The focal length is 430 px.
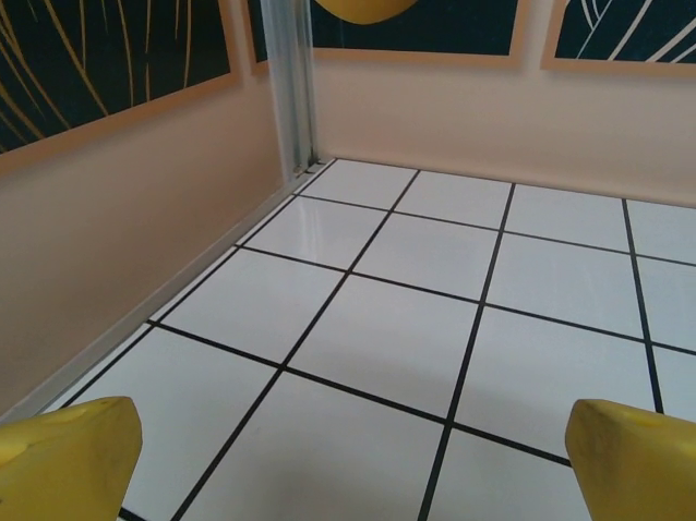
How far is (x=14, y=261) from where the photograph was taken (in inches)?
10.59

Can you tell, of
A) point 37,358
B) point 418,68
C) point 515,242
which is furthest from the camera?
point 418,68

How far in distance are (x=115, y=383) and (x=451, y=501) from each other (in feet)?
0.641

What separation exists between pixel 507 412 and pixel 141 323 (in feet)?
0.787

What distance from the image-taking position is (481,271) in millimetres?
324

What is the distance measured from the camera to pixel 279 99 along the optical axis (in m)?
0.507

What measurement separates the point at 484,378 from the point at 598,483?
0.165 m

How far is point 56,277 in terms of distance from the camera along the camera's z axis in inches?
11.49

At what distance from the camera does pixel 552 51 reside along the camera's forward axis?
40.8 cm

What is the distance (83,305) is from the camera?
0.307 metres

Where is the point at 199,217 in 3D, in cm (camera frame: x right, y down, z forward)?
(-14.3, -4.1, 41.3)

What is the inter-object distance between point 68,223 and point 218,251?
4.37 inches

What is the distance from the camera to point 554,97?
42.8cm

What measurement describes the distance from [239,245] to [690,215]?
397 mm

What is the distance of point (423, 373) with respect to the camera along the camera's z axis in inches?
9.79

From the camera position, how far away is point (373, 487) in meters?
0.196

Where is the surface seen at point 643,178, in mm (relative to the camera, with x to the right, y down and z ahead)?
(300, -84, 435)

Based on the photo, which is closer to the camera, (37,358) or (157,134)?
(37,358)

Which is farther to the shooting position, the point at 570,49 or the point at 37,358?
the point at 570,49

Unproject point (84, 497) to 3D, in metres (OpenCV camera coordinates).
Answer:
(-0.047, 0.043, 0.076)

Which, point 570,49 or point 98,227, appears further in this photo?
point 570,49

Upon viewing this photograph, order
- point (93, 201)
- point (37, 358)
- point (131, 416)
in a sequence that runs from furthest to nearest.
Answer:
point (93, 201) → point (37, 358) → point (131, 416)

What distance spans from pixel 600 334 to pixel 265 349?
0.688ft
